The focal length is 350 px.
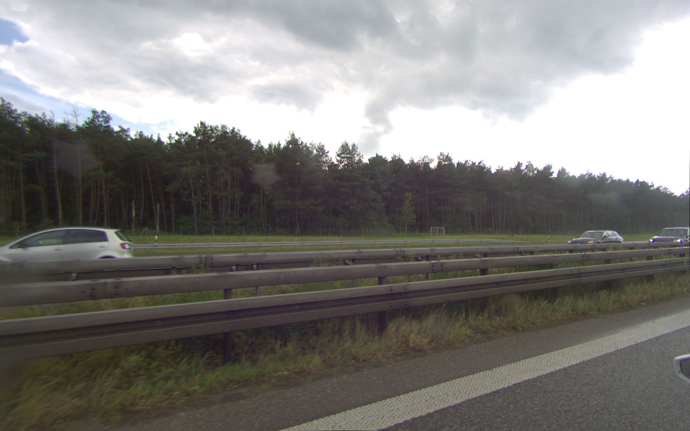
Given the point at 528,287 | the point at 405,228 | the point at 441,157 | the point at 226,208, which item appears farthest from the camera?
the point at 441,157

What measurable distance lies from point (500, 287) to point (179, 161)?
45.3 meters

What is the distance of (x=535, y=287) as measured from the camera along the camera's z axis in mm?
6632

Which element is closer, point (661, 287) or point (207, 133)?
point (661, 287)

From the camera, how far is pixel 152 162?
46.1m

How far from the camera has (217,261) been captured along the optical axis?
6110mm

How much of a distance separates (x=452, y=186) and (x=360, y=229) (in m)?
21.7

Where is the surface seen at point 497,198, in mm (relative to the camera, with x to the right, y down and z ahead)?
(30348, -3722, 71452)

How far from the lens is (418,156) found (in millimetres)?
68893

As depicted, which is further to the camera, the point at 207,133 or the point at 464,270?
the point at 207,133

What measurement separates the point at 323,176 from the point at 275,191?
8325 mm

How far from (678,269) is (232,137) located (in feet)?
153

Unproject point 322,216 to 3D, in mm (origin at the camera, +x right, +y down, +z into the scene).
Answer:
(-3865, -194, 53389)

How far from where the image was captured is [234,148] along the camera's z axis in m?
46.7

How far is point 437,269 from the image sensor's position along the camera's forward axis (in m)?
5.75

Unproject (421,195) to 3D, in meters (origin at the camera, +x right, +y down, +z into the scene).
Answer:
(13.53, -4.05, 64.77)

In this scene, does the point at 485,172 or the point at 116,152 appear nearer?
the point at 116,152

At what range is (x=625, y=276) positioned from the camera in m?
8.41

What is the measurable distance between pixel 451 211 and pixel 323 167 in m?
26.2

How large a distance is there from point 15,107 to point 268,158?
2821cm

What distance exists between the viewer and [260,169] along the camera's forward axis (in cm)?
4558

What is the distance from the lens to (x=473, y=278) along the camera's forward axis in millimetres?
5132

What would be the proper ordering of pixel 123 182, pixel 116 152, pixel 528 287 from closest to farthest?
pixel 528 287 → pixel 116 152 → pixel 123 182
